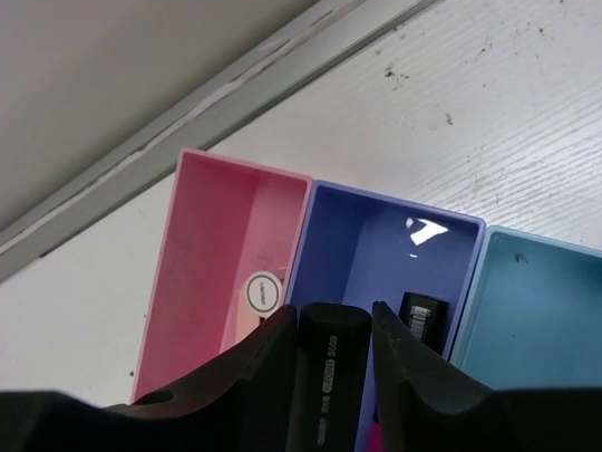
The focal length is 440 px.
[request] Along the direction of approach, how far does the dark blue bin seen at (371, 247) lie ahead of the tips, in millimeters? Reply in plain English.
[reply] In the pointing direction, the distance still to close between the jaws and the dark blue bin seen at (371, 247) is 83 millimeters.
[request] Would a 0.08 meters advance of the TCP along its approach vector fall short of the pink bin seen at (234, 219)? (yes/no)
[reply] Yes.
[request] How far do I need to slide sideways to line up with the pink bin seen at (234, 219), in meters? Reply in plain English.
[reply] The lateral shift required before the jaws line up with the pink bin seen at (234, 219) is 0.063 meters to the left.
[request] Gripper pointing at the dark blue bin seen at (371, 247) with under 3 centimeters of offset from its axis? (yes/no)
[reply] No.
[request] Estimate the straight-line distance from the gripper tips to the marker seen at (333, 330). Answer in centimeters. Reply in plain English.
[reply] The Euclidean distance from the gripper fingertips to the marker seen at (333, 330) is 1.3 centimeters.
